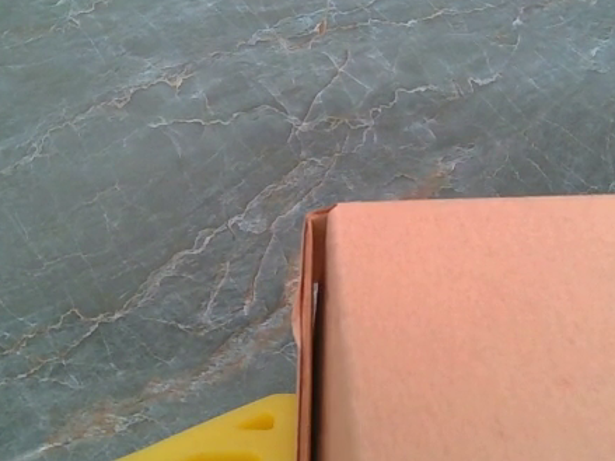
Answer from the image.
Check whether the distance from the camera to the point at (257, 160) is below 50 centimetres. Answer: yes
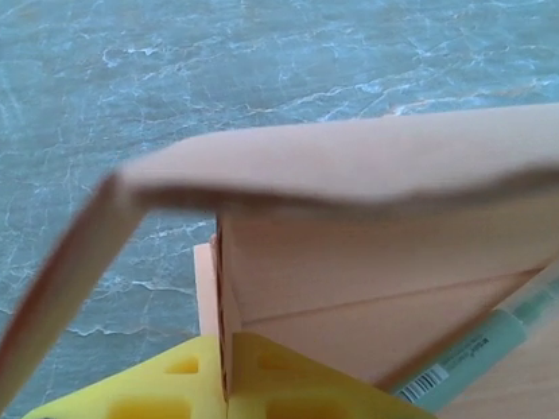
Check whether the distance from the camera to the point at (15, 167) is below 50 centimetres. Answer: yes
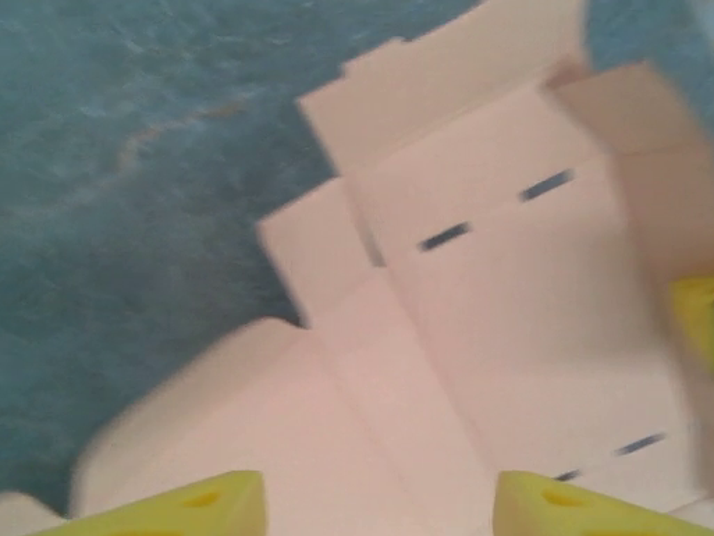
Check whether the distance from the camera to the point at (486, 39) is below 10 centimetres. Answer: no
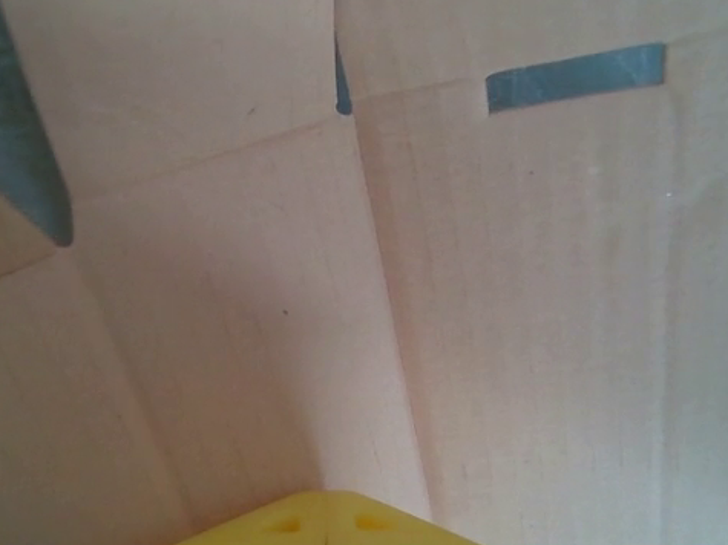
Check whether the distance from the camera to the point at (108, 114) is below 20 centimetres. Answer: yes
